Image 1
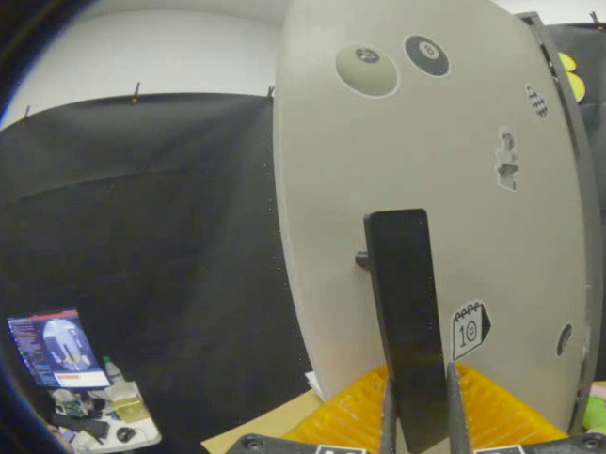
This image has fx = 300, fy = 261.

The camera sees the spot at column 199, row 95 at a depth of 1184 millimeters.
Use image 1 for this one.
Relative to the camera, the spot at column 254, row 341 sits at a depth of 1166 millimeters.
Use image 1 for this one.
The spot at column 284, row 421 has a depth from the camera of 731 millimeters.
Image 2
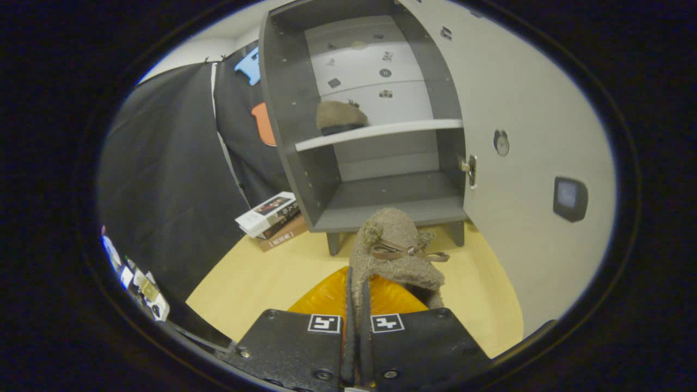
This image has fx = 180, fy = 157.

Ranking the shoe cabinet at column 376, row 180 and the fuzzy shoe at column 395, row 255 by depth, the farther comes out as the shoe cabinet.
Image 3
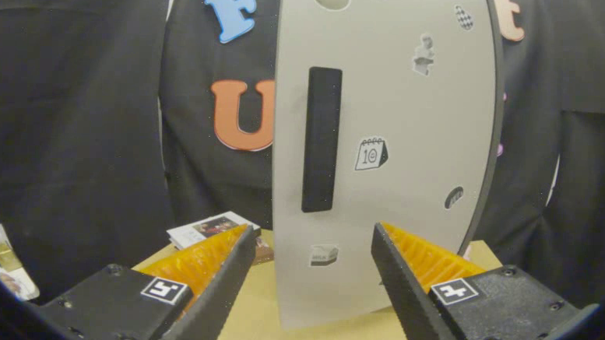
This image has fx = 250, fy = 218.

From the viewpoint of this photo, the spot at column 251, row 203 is 1012 millimeters away.
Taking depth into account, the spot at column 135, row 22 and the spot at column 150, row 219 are 979 millimeters apart.
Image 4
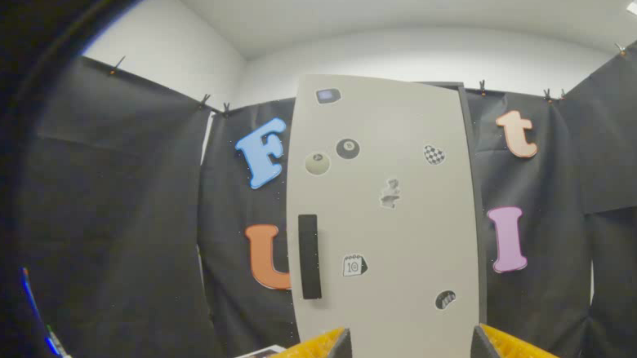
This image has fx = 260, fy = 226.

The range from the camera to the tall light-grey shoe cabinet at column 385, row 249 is 411 millimeters.
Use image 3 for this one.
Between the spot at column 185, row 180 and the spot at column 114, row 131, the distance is 406 millimeters.
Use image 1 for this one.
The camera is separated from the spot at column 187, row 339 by 1068 millimeters.
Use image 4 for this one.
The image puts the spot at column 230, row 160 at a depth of 1306 millimeters.
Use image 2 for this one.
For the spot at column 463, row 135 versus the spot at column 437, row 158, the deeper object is the spot at column 437, row 158.
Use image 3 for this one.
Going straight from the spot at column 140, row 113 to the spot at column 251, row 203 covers 631 millimeters.
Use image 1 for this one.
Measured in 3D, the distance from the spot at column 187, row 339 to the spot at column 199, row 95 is 1137 millimeters.
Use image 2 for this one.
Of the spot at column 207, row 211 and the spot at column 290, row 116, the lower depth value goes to the spot at column 290, row 116.
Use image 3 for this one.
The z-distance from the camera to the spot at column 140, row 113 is 853 millimeters.
